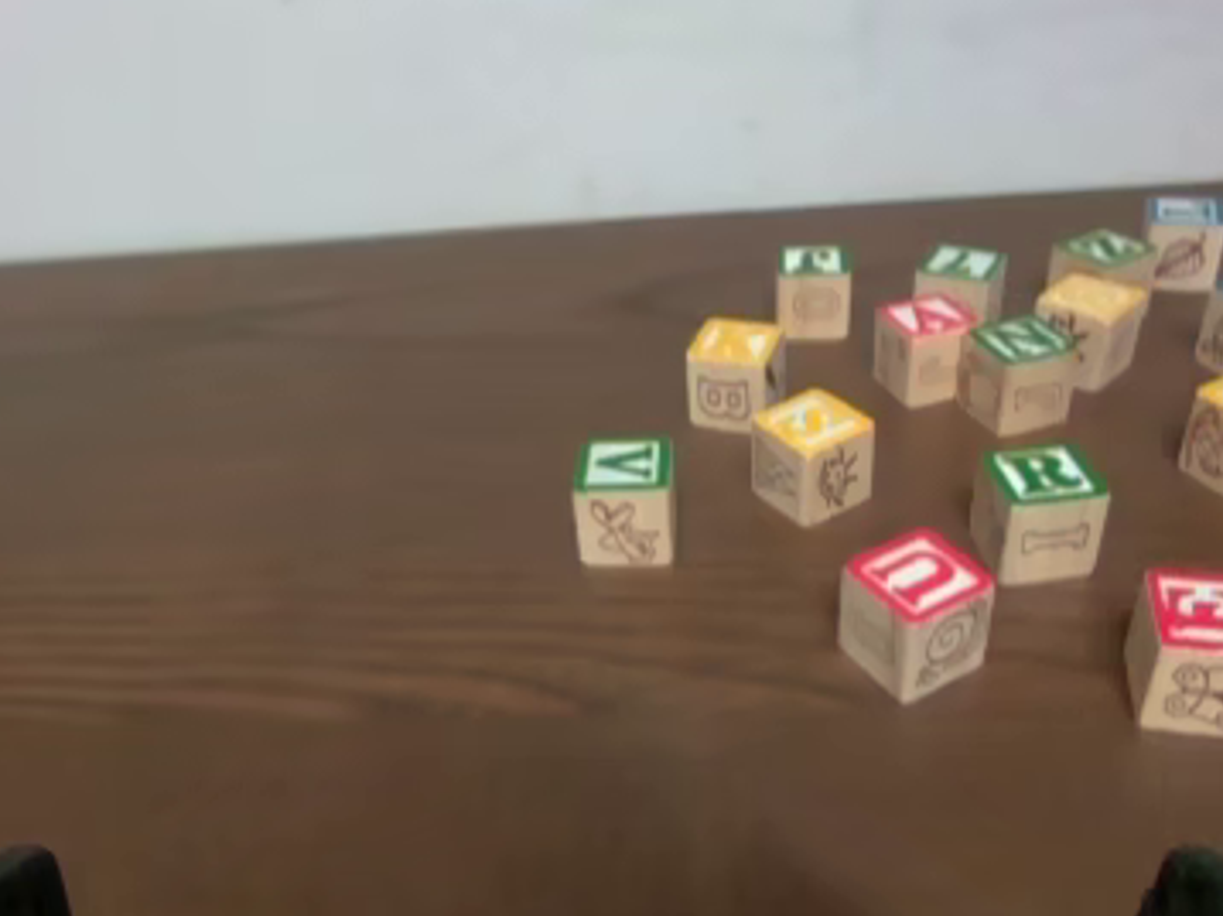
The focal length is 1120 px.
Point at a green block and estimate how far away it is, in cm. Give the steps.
Location: (623, 463)
Edge pixels: (579, 464), (671, 464)
Span in pixels = 671 - 579 = 92 px
Actual span ≈ 3.0 cm
Depth = focal length · actual span / span in pixels = 1120 · 3.0 / 92 = 36.5 cm
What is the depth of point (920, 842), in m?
0.269
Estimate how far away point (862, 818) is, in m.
0.276
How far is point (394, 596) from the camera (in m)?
0.361
